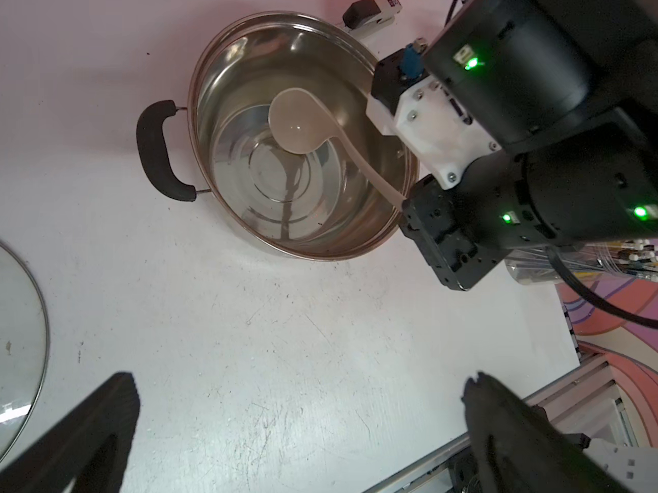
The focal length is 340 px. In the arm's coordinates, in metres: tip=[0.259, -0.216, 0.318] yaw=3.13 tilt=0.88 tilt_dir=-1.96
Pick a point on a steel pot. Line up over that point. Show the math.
Steel pot: at (306, 203)
Spot straight below the gripper: (185, 345)
Gap right in the picture ≈ 0.137 m
Gap up in the picture ≈ 0.165 m
Picture right, in the arm's axes = (cos(yaw), sin(yaw)) = (cos(3.13), sin(3.13)) = (-1.000, 0.012)
Picture up, in the arm's axes = (-sin(yaw), cos(yaw)) = (-0.012, -1.000)
Move = gap right * picture right + gap up * picture up = 0.137 * (-1.000, 0.012) + 0.165 * (-0.012, -1.000) = (-0.139, -0.163) m
Target = tip + move = (0.259, -0.216) + (-0.139, -0.163) = (0.120, -0.379) m
Distance to move = sqrt((-0.139)^2 + (-0.163)^2) = 0.214 m
Already lined up (within 0.02 m)? 0.214 >= 0.02, so no
